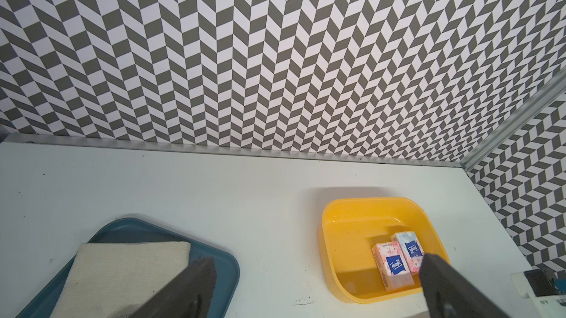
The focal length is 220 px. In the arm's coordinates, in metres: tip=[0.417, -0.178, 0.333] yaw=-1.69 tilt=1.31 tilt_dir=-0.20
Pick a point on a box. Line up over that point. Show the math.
Box: pixel (374, 201)
Where the gripper would land: below the image
Gap right in the image ≈ 0.237 m
Gap up in the image ≈ 0.208 m
Image right, in the arm's axes = (cos(yaw), sin(yaw)) = (cos(-1.69), sin(-1.69)) = (-0.119, -0.993)
Image up, in the arm's axes = (-sin(yaw), cos(yaw)) = (0.993, -0.119)
Move = gap right * image right + gap up * image up = 0.237 * (-0.119, -0.993) + 0.208 * (0.993, -0.119) = (0.178, -0.260) m
Goal = tip + move = (0.417, -0.178) + (0.178, -0.260) = (0.595, -0.438) m
Distance to move = sqrt(0.178^2 + (-0.260)^2) = 0.315 m
Lined up before moving (within 0.02 m)? 0.315 >= 0.02, so no
